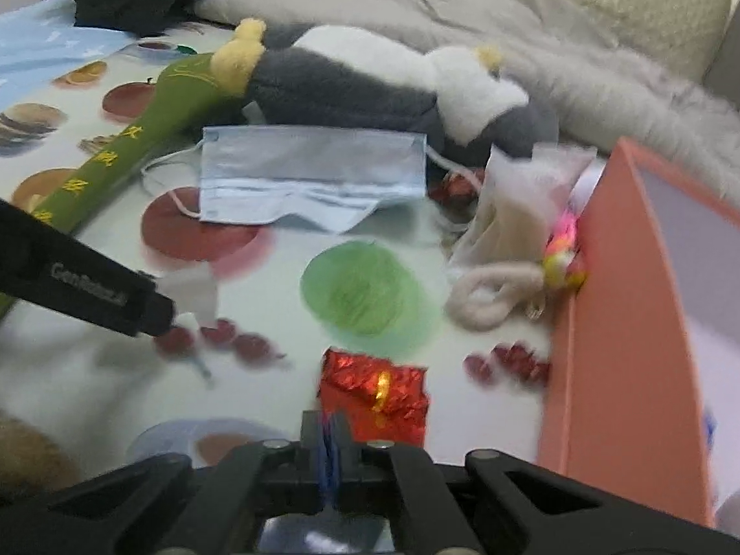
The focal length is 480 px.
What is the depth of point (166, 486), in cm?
8.0
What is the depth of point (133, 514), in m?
0.067
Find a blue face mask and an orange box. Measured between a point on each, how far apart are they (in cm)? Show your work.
Blue face mask: pixel (330, 177), depth ≈ 35.4 cm
Orange box: pixel (693, 314), depth ≈ 35.4 cm
Difference across the image ≈ 36.2 cm
Depth difference = 35.4 - 35.4 = 0.0 cm
Total distance = sqrt(difference across the image^2 + depth difference^2) = sqrt(36.2^2 + 0.0^2) = 36.2 cm
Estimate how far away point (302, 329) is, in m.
0.277
